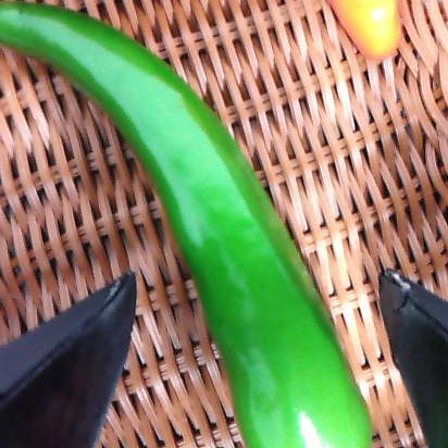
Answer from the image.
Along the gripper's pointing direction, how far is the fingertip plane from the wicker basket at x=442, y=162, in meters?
Around 0.03 m to go.

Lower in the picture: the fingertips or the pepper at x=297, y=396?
The pepper at x=297, y=396 is lower in the picture.

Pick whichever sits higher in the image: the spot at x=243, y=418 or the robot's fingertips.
In the image, the robot's fingertips appear higher than the spot at x=243, y=418.

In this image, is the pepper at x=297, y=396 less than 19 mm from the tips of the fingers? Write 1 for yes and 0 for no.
0

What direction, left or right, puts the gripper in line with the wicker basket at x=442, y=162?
The answer is right.

